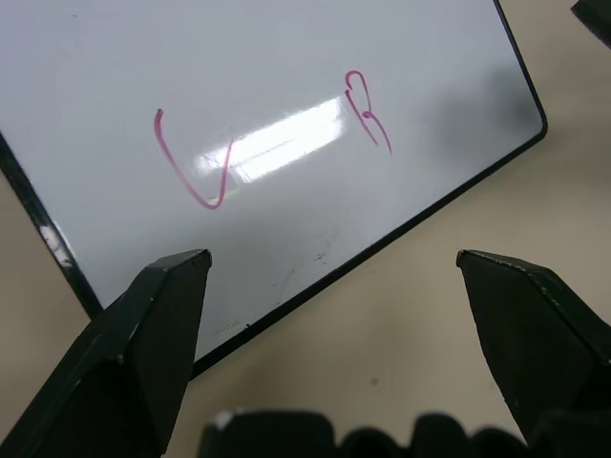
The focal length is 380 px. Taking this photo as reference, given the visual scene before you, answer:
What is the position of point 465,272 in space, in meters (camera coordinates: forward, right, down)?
(0.101, 0.043, 0.011)

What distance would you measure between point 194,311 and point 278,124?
0.100 metres

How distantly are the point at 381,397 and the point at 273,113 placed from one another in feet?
0.402

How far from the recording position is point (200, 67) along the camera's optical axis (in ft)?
0.495

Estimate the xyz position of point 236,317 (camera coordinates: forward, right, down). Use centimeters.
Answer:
(14.6, -2.7, 3.4)

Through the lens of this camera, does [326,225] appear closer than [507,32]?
Yes

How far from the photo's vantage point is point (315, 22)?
17.8cm

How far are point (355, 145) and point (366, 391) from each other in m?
0.108

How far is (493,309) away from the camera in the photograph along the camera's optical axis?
0.086 metres

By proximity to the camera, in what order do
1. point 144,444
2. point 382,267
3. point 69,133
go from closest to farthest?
point 144,444 → point 69,133 → point 382,267

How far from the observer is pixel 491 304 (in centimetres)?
8.7

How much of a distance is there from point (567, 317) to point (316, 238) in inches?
4.29

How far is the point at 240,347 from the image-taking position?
145 millimetres

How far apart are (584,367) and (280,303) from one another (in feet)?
0.362

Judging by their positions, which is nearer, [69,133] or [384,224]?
[69,133]

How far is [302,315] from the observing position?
0.517ft

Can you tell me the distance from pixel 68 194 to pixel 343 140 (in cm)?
11.4

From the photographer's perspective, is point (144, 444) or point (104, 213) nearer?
point (144, 444)

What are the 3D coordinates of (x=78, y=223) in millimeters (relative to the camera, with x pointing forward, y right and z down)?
(126, -76, -2)

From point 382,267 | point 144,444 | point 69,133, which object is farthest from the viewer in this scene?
point 382,267

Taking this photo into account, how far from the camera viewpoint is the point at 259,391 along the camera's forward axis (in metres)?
0.136

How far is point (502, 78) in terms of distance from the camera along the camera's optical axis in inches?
9.08

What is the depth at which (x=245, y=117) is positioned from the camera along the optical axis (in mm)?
157
